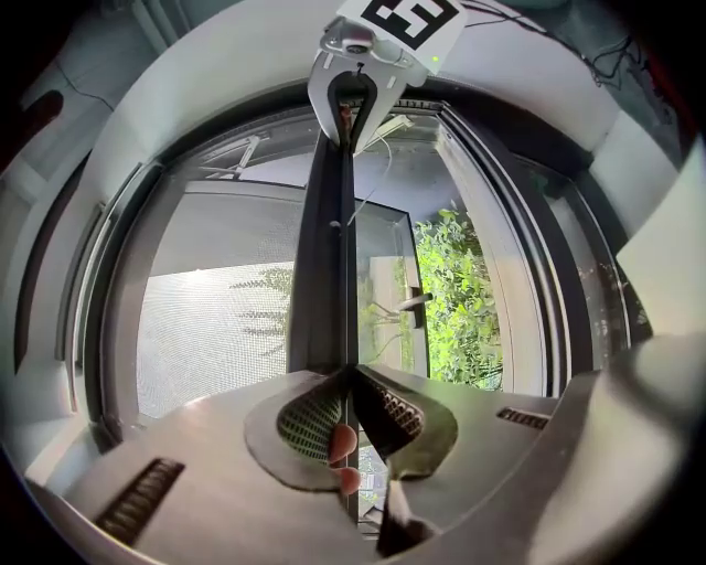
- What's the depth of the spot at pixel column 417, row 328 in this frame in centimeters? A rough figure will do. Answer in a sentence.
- Looking through the camera, the spot at pixel column 417, row 328 is about 46 centimeters away.
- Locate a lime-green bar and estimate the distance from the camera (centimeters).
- I can't see the lime-green bar here.
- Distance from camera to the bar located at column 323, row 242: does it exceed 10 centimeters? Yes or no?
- yes
